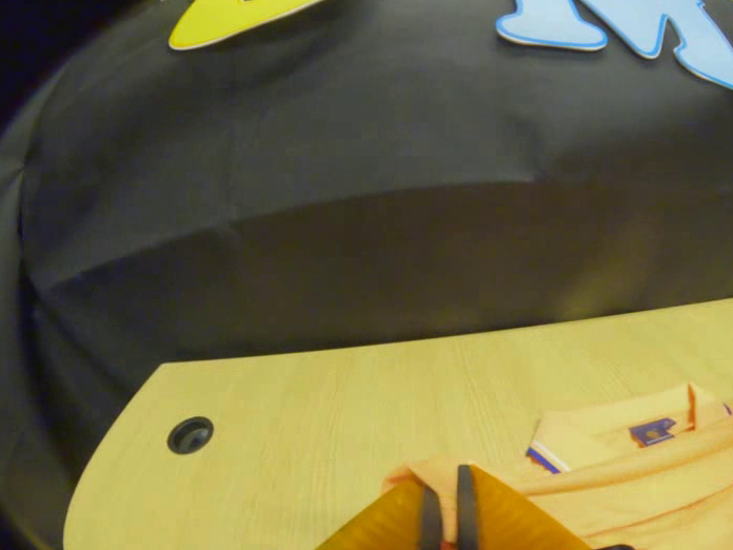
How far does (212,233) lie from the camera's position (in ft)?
1.122

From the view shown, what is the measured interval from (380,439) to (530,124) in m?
0.337

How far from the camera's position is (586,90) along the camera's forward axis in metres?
0.237

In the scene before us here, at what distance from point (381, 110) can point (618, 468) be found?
36.9cm

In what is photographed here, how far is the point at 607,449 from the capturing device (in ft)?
0.517

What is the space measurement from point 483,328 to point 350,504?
251mm

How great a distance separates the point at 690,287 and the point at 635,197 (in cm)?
18.6

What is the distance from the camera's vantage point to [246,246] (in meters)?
0.342

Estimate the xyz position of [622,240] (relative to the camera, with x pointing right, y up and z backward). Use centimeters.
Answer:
(27.0, 5.5, -28.7)

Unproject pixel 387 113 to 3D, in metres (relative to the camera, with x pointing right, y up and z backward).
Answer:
(0.009, 0.171, -0.281)

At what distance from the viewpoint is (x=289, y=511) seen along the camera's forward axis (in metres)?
0.167

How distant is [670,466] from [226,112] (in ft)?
1.689

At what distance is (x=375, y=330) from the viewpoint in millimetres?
365

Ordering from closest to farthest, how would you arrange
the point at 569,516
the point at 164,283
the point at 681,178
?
the point at 569,516
the point at 681,178
the point at 164,283

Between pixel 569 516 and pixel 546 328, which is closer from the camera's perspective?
pixel 569 516

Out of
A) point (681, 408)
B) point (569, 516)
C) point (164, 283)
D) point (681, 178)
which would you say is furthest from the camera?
point (164, 283)

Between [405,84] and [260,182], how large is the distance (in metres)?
0.172

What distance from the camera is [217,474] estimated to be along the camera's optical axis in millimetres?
209

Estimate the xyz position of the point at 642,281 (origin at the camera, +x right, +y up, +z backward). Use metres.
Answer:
(0.321, 0.004, -0.301)

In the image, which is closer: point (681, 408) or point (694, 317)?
point (681, 408)

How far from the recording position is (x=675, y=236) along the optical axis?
0.275m

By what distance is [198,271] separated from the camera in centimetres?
36.1

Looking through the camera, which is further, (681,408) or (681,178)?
(681,178)
